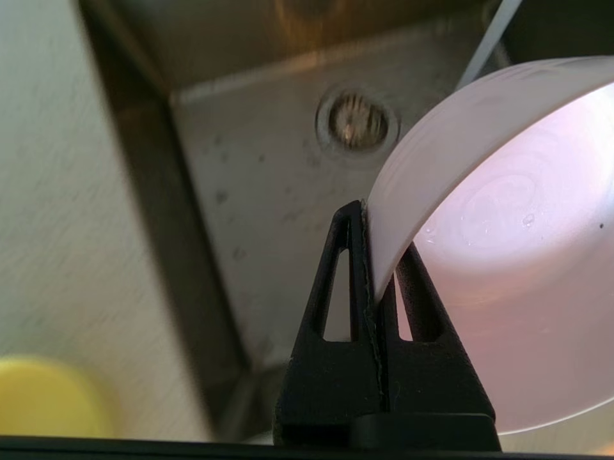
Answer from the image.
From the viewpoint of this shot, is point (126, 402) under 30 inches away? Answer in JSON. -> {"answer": true}
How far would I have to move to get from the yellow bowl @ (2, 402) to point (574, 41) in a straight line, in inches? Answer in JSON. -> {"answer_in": 25.5}
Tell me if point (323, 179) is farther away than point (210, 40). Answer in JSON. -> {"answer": true}
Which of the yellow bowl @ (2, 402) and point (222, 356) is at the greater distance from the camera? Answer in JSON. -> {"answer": "point (222, 356)"}
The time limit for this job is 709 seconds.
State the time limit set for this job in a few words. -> 709 seconds
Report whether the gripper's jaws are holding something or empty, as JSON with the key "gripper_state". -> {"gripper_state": "holding something"}
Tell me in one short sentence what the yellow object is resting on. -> The yellow object is on the counter next to the sink.
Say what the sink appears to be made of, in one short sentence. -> The sink appears to be made of metal, probably stainless steel.
